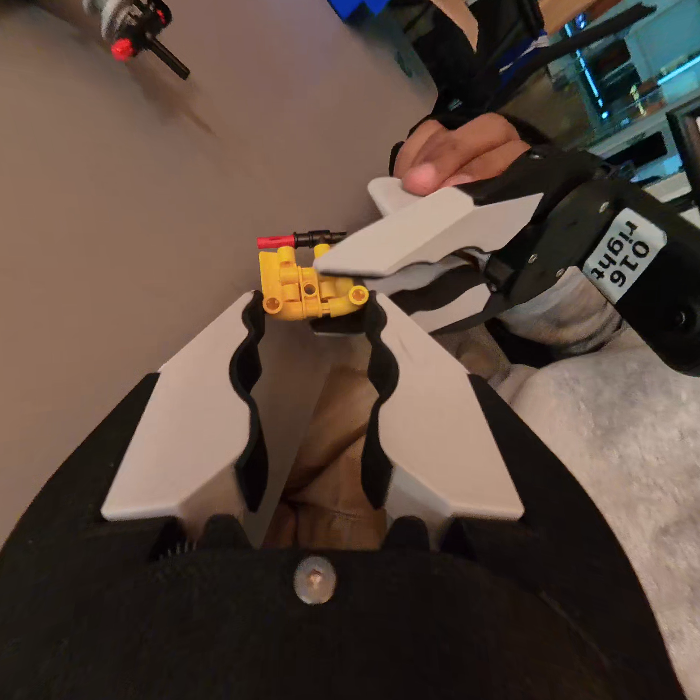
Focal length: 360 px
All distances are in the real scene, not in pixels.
* **Euclidean distance pixel (599, 313) to pixel (640, 232):** 181 millimetres
* **Euclidean distance pixel (626, 173) to pixel (516, 319):** 5918 millimetres
* **Euclidean distance pixel (533, 90) to pixel (273, 211):** 4799 millimetres
* **pixel (640, 232) observed depth:** 183 millimetres
* **pixel (626, 173) distance to camera:** 4767 millimetres
